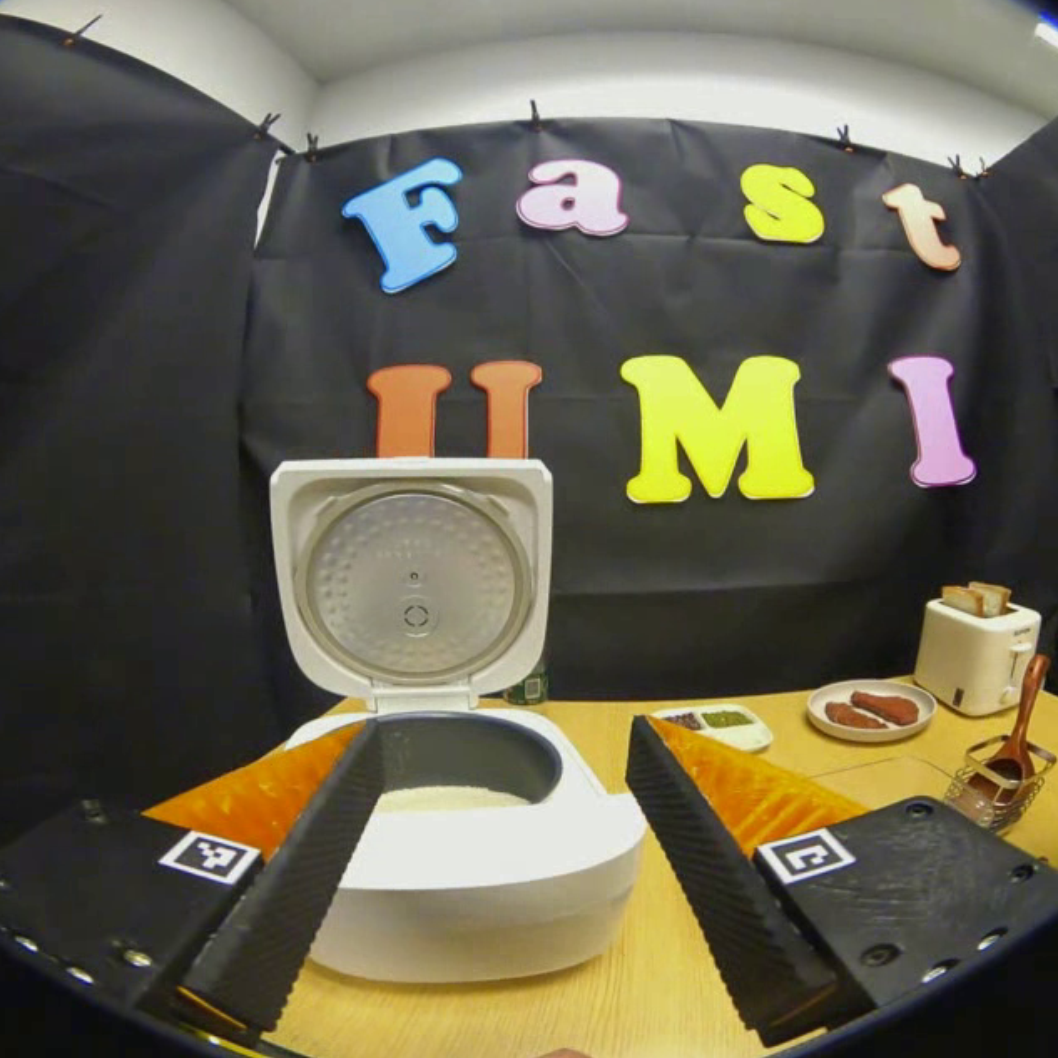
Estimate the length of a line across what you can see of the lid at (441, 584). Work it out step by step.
Real span ≈ 21.8 cm
Endpoints: (279, 584), (547, 584)
Span in the image = 547 − 279 = 268 px
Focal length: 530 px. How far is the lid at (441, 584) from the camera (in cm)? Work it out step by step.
Distance from the camera = focal length × real span / span in the image = 530 × 21.8 / 268 = 43.1 cm
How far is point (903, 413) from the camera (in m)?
0.780
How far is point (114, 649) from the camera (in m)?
0.590
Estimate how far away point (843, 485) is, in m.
0.815
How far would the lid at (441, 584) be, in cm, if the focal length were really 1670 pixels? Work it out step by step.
Distance from the camera = focal length × real span / span in the image = 1670 × 21.8 / 268 = 135.8 cm
